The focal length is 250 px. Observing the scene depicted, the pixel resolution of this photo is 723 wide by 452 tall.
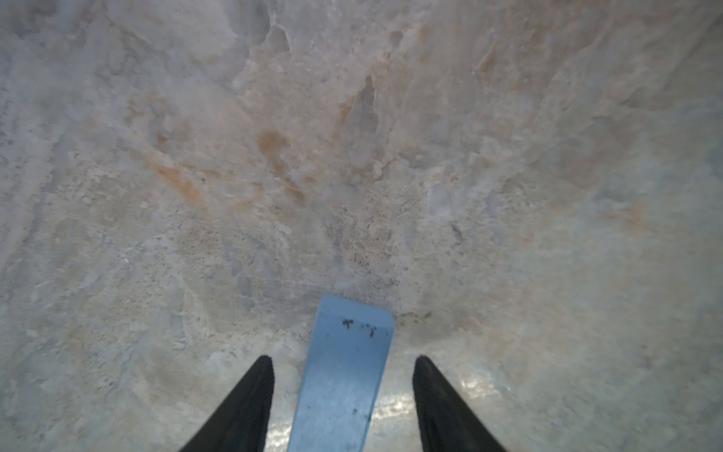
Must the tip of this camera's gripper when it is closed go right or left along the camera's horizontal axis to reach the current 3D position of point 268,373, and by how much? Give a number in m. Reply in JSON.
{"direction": "left", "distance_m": 0.028}

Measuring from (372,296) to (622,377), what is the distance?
0.108m

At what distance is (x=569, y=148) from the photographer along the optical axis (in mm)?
97

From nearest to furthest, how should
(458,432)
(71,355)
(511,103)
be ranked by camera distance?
(458,432) < (511,103) < (71,355)

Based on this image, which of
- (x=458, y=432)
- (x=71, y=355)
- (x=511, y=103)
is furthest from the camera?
(x=71, y=355)

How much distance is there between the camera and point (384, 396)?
0.113 metres

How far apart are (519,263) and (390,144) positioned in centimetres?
6.9

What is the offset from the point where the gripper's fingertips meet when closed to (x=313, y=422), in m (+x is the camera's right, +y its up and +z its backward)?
(-0.013, -0.021, -0.004)

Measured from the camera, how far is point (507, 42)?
94 mm

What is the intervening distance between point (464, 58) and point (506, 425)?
143mm

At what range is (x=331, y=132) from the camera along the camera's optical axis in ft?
0.333

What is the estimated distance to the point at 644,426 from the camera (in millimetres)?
106

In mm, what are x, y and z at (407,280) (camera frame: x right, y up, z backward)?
(26, -22, -106)

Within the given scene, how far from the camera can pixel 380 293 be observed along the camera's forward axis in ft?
0.352

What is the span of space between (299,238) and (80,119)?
0.105 m

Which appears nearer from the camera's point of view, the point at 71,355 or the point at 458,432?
the point at 458,432

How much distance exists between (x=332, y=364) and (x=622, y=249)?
121mm

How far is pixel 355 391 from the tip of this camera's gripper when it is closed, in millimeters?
9

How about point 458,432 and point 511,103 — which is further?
point 511,103

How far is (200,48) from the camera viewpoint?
10.1 cm

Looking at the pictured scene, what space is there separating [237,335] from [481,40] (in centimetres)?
15.0

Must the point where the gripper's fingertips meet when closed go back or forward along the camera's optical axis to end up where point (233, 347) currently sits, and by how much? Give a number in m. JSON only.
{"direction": "forward", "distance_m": 0.019}

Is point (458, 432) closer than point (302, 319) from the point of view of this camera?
Yes

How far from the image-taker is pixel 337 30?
3.83 inches

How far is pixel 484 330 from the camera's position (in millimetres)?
106

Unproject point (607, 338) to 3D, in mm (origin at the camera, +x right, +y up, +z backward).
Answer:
(107, -43, -103)

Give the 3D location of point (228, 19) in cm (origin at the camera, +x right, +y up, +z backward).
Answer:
(-4.6, 7.6, -9.9)
